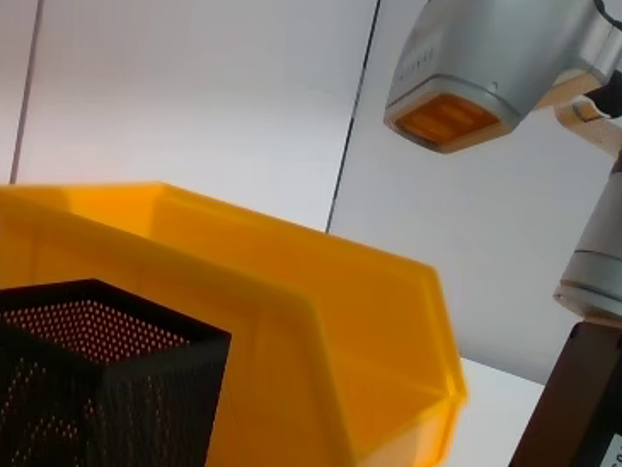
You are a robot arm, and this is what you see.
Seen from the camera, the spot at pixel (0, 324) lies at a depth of 34.2 centimetres.
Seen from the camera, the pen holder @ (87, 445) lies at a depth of 32.7 centimetres.
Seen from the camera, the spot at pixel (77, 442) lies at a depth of 32.9 centimetres.
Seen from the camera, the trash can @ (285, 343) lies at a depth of 42.5 centimetres.
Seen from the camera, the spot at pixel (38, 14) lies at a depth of 52.0 centimetres.
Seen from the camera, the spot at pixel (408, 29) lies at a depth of 86.4 centimetres.
